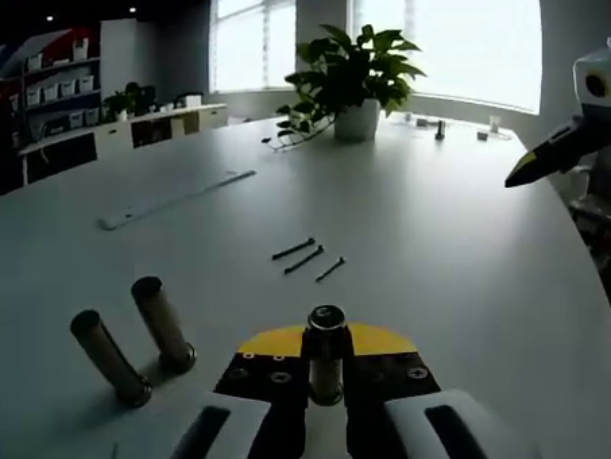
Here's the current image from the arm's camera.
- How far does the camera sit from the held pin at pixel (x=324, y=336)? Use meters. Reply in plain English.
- Along the camera's viewing axis, the held pin at pixel (x=324, y=336) is 0.108 m out.
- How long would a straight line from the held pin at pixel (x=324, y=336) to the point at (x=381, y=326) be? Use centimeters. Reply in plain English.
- The direct distance between the held pin at pixel (x=324, y=336) and the point at (x=381, y=326) works out to 10.4 cm.
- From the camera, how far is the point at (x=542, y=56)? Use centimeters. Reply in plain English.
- The distance between the lens and the point at (x=542, y=56) is 128.6 cm.
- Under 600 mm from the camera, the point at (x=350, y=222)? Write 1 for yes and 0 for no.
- 1
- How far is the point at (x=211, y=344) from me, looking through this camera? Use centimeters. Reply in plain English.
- The point at (x=211, y=344) lies at roughly 18.1 cm from the camera.
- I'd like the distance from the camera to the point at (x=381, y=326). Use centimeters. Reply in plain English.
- In camera coordinates, the point at (x=381, y=326) has a depth of 19.6 cm.
